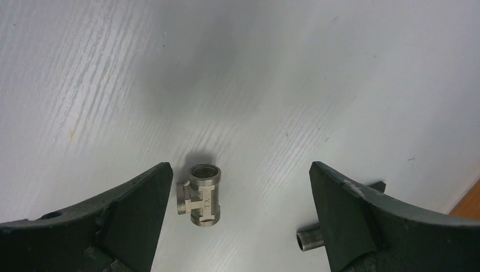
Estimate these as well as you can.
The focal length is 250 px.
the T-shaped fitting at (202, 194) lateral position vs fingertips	Left: 3.0 centimetres
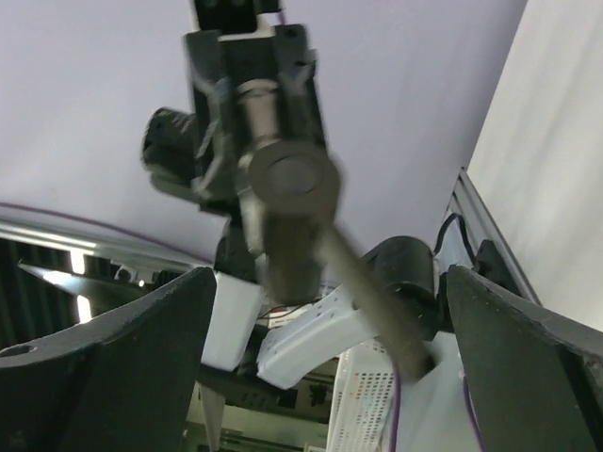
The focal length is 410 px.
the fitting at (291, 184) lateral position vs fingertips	Left: 1.4 centimetres
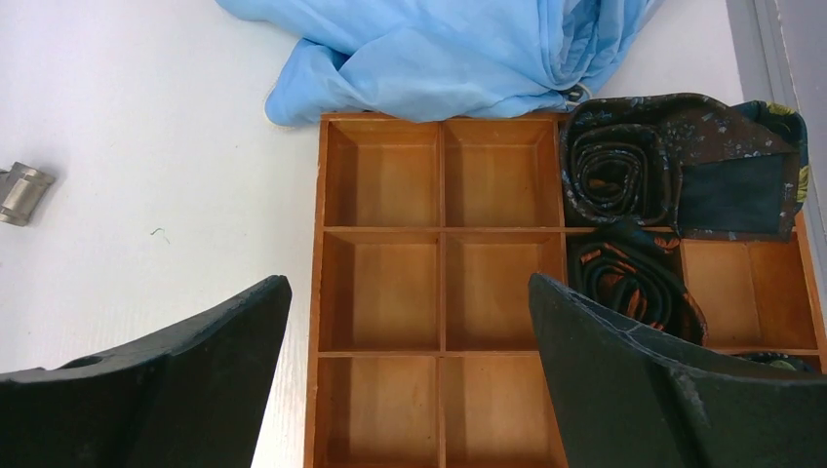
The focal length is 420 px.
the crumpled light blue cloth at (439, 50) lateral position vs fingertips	Right: 1.9 centimetres
